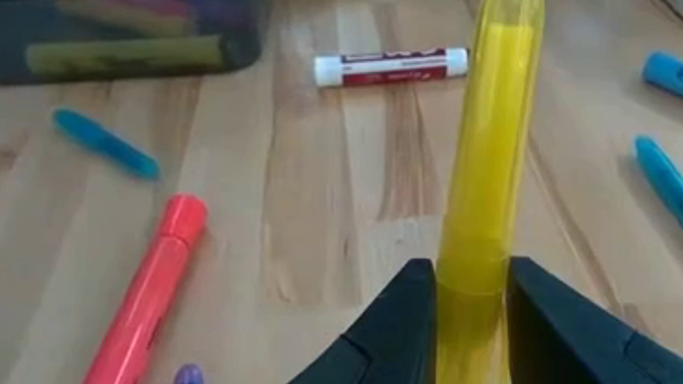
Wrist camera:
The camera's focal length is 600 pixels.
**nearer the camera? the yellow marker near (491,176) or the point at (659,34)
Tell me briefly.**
The yellow marker near (491,176) is closer to the camera.

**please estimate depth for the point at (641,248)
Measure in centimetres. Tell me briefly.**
I'd say 25.5cm.

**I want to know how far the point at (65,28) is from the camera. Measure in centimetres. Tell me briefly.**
37.3cm from the camera.

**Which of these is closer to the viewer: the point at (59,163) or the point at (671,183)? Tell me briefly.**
Should be the point at (671,183).

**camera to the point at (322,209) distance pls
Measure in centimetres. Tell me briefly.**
Depth: 29.5cm.

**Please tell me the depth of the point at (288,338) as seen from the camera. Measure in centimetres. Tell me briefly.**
The point at (288,338) sits about 24.2cm away.

